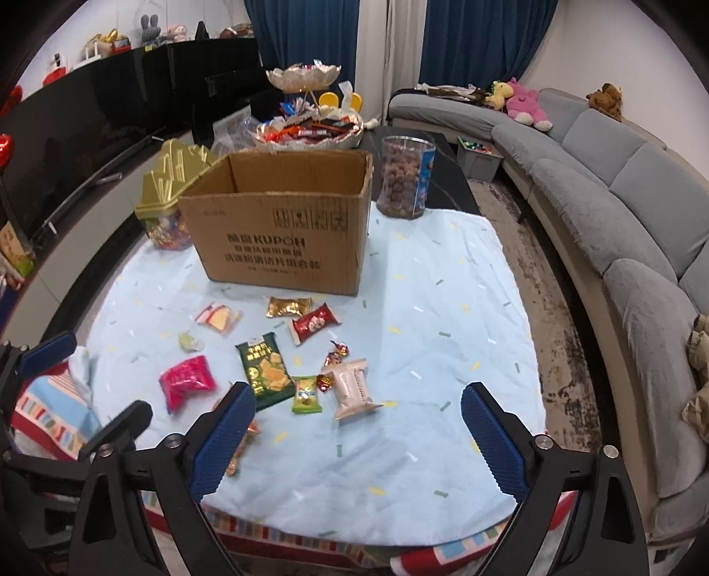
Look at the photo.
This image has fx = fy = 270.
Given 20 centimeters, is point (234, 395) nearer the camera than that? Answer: yes
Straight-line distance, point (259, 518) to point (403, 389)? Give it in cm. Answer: 20.9 centimeters
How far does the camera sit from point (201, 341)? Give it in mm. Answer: 317 millimeters
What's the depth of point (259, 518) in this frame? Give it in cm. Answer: 19.3 centimeters
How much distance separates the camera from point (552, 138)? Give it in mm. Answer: 1446 millimeters
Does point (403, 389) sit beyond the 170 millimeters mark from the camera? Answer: yes
